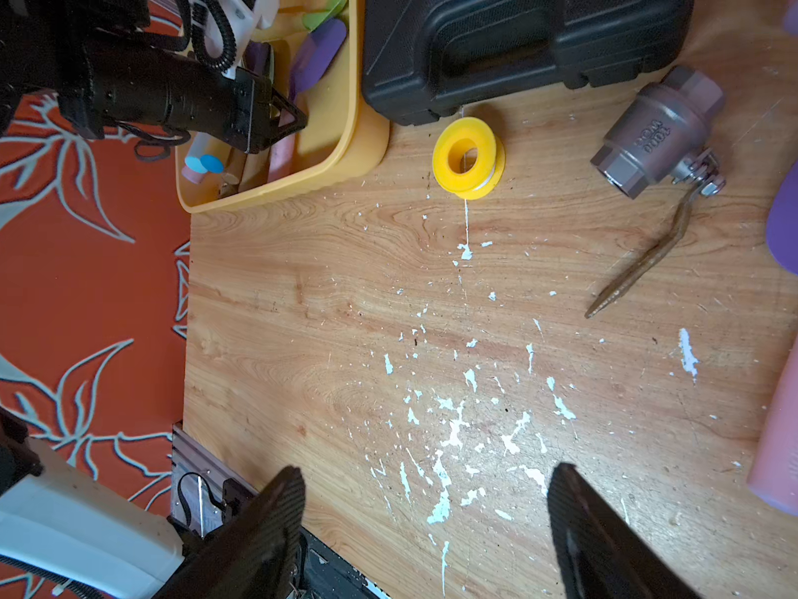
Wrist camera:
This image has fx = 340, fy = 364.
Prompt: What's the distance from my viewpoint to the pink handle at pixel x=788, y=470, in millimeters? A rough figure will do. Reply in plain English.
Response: 169 millimetres.

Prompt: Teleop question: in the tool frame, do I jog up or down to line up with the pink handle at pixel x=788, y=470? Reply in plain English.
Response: It's down.

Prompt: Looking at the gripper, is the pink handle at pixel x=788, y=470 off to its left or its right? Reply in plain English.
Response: Hmm, right.

